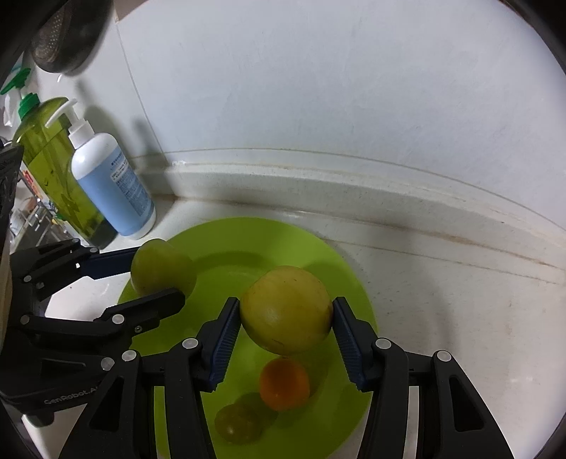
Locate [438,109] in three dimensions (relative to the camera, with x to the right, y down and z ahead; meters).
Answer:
(0.114, -0.099, 0.110)

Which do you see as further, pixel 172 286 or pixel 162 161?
pixel 162 161

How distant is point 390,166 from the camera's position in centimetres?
16.8

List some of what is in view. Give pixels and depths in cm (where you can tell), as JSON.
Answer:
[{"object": "lime-green plate", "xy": [340, 268], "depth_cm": 16.0}, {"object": "speckled white bench", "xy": [442, 299], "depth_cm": 15.3}, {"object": "small orange fruit", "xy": [284, 384], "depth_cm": 10.6}, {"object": "blue pump bottle", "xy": [112, 183], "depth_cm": 16.1}, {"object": "green detergent bottle", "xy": [53, 158]}, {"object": "small green fruit", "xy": [238, 423], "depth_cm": 9.4}]

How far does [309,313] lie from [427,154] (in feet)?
0.522

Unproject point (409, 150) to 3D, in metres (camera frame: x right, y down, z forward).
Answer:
(0.103, -0.076, 0.149)

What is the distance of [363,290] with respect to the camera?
147 millimetres

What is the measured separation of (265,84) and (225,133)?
0.216 feet

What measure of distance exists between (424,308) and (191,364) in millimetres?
175

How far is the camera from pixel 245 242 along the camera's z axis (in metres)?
0.187

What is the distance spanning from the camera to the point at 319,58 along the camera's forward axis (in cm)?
11.0

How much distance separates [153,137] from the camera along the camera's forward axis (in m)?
0.203

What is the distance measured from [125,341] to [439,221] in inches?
10.27

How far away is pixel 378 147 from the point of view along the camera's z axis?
0.157m

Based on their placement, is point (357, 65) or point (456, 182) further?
point (456, 182)

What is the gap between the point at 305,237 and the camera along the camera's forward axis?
179 mm

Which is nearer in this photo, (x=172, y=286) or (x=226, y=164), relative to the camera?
(x=172, y=286)

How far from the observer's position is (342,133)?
6.22 inches
